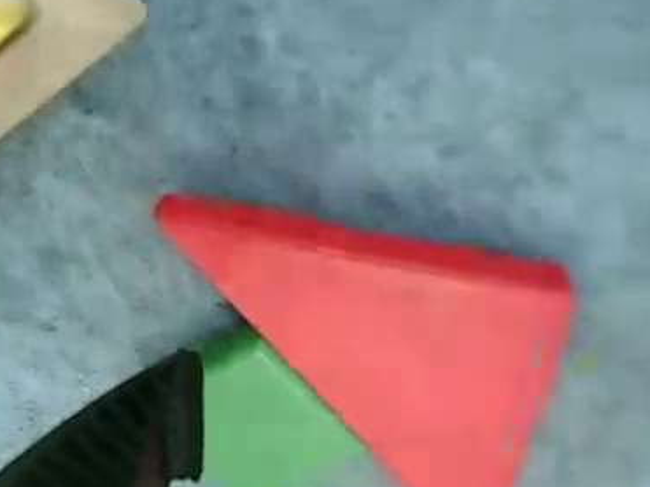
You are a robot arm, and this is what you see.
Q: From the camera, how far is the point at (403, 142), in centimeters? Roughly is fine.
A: about 12 centimeters
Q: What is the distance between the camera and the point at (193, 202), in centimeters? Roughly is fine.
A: about 13 centimeters
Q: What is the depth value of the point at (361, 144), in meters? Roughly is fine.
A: about 0.12 meters
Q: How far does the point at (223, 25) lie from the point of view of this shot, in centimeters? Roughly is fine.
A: about 12 centimeters
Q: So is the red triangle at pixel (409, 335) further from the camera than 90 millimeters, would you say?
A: yes
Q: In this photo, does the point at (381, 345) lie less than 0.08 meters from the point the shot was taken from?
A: no
